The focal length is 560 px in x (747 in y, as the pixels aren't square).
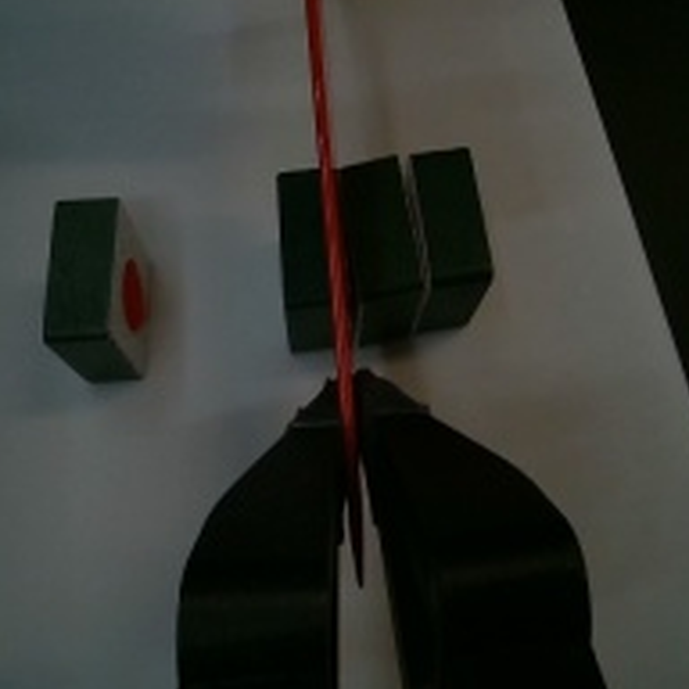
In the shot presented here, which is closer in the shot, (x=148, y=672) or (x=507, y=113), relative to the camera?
(x=148, y=672)

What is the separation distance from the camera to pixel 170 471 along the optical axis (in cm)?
16.0

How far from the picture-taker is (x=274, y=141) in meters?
0.19

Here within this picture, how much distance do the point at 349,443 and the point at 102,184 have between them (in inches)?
4.84

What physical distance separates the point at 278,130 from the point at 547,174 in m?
0.09

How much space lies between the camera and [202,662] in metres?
0.07

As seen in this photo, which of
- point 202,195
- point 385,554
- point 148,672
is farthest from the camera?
point 202,195

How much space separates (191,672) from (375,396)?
63mm

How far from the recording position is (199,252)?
0.584 ft

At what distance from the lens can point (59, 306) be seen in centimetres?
14.0

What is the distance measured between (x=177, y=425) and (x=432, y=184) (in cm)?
9.0

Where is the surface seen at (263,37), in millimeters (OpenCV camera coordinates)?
(-30, -85, 200)

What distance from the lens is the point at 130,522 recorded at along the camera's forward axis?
0.16m

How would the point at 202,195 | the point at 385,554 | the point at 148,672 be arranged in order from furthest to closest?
the point at 202,195 > the point at 148,672 > the point at 385,554

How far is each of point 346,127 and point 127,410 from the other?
0.328ft

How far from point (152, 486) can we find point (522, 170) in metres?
0.14

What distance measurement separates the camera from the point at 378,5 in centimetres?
20.4

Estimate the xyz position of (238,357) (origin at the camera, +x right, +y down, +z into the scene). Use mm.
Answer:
(-32, 3, 169)

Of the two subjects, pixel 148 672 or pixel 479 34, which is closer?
pixel 148 672

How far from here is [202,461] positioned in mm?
161

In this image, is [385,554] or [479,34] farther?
[479,34]

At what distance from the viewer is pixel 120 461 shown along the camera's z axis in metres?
0.16

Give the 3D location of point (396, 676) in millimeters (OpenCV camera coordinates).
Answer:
(14, 65, 147)
